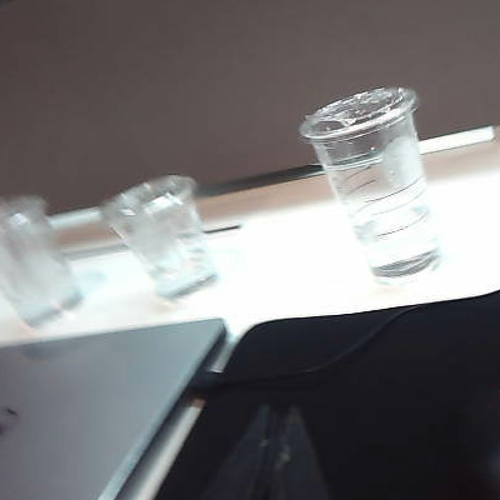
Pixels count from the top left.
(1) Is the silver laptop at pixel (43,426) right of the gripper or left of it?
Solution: Left, that's it.
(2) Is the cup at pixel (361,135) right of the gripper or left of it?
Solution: Right, that's it.
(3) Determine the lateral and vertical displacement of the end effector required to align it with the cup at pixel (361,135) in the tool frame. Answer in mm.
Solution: Go 22 mm right and 87 mm down.
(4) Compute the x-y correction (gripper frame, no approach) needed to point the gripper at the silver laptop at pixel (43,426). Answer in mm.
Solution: Go 211 mm left and 275 mm down.
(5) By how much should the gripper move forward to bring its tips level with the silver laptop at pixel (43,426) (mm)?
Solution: 211 mm along the approach axis.
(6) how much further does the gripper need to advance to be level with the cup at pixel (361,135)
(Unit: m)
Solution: Around 0.321 m forward.
